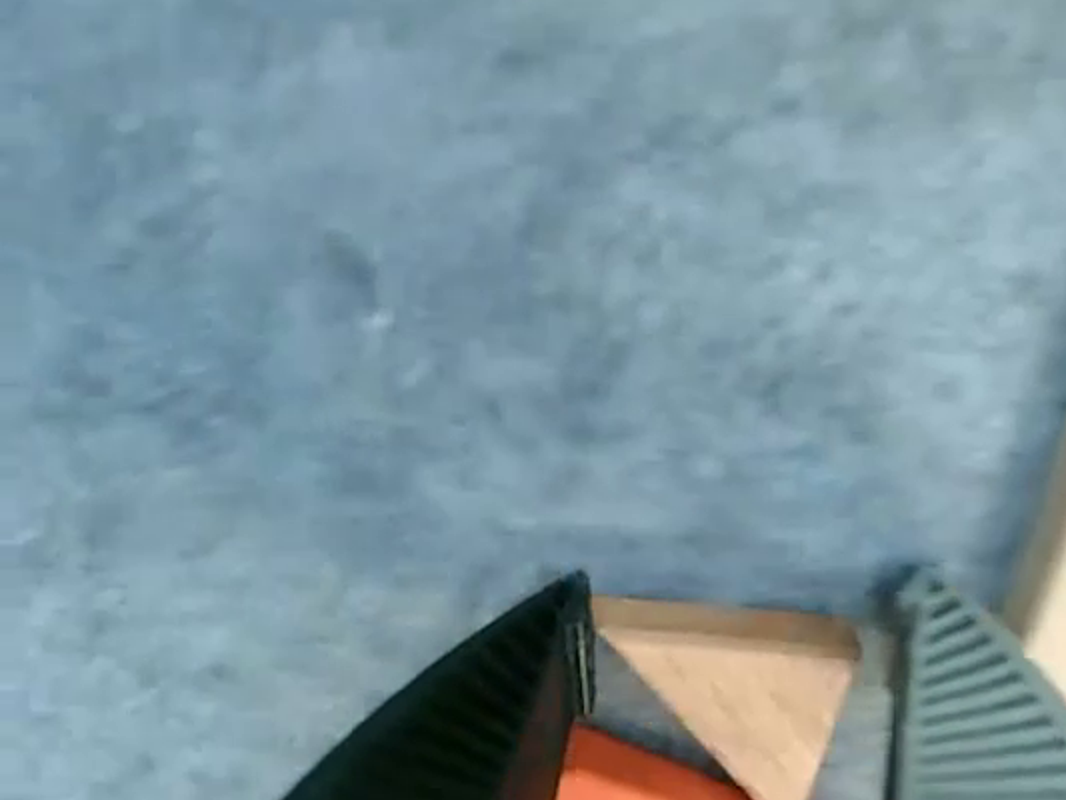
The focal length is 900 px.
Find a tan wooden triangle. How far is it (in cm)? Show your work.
Pixel: (741, 695)
Edge pixels: (685, 726), (808, 612)
Size in the image = √((808 - 685)² + (726 - 612)²) = 168 px
Physical size ≈ 2.2 cm
Distance = focal length · physical size / size in the image = 900 · 2.2 / 168 = 11.8 cm
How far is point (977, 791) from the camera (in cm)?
8.4
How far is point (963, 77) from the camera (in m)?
0.086
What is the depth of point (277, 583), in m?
0.116
